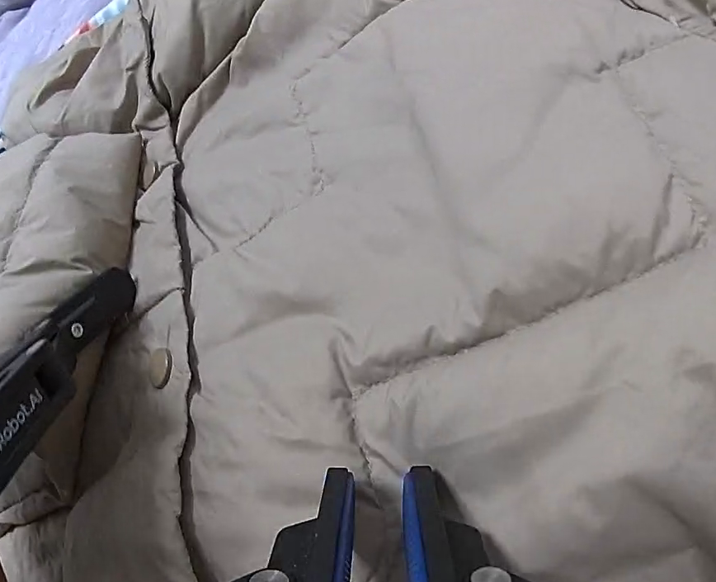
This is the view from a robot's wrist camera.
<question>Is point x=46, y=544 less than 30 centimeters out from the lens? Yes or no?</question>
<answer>yes</answer>
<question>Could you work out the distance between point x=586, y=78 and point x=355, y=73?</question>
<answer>7.3 centimeters</answer>
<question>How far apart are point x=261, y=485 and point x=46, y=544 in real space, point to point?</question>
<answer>12.7 centimeters</answer>
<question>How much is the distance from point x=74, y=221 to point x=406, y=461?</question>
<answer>15.3 centimeters</answer>
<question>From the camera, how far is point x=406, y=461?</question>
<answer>10.4 centimeters</answer>
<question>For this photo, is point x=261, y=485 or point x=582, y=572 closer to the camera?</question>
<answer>point x=582, y=572</answer>
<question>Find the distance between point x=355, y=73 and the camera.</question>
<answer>15.5 centimeters</answer>
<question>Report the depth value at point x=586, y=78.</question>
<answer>11.2 centimeters</answer>
